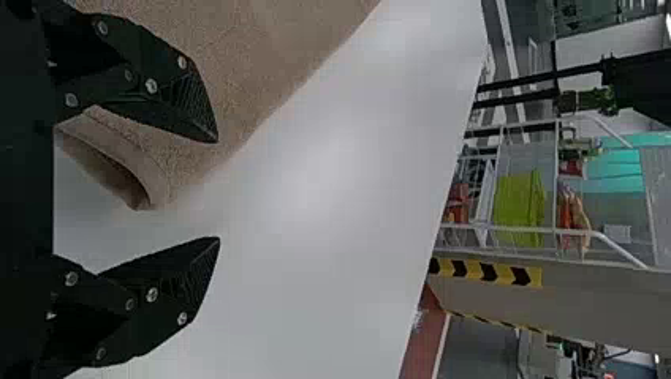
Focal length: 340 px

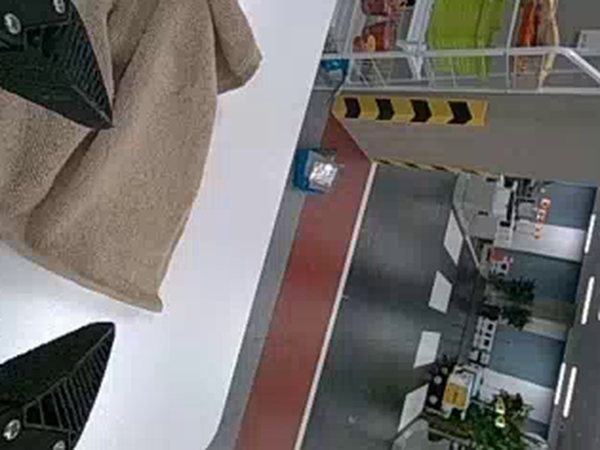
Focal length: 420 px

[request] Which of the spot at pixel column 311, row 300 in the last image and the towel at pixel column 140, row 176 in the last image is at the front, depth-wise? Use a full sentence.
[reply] Of the spot at pixel column 311, row 300 in the last image and the towel at pixel column 140, row 176 in the last image, the shallower in depth is the towel at pixel column 140, row 176 in the last image.
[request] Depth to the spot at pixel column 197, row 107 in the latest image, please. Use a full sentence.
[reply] The z-distance from the camera to the spot at pixel column 197, row 107 in the latest image is 32.2 cm.
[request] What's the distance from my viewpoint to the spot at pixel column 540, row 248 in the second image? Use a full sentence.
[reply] The distance between the camera and the spot at pixel column 540, row 248 in the second image comes out to 1182.6 cm.
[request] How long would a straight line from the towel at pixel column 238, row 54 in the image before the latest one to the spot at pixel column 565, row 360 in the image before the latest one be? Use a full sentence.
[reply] Measured in 3D, the distance from the towel at pixel column 238, row 54 in the image before the latest one to the spot at pixel column 565, row 360 in the image before the latest one is 866.4 cm.
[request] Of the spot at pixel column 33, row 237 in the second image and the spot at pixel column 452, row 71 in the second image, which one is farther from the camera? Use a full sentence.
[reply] Ranking the spot at pixel column 452, row 71 in the second image and the spot at pixel column 33, row 237 in the second image by depth, the farther comes out as the spot at pixel column 452, row 71 in the second image.
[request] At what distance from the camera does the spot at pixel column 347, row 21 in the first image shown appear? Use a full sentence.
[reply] The spot at pixel column 347, row 21 in the first image shown appears at a camera distance of 44.4 cm.
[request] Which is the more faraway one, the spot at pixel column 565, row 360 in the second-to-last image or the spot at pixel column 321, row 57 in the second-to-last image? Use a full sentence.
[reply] Of the spot at pixel column 565, row 360 in the second-to-last image and the spot at pixel column 321, row 57 in the second-to-last image, the one farther from the camera is the spot at pixel column 565, row 360 in the second-to-last image.
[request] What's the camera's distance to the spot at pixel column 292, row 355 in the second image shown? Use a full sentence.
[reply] The spot at pixel column 292, row 355 in the second image shown appears at a camera distance of 249.8 cm.
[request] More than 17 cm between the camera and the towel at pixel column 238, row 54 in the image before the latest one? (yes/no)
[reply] yes
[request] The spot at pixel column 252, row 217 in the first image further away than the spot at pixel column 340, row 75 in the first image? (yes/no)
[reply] no
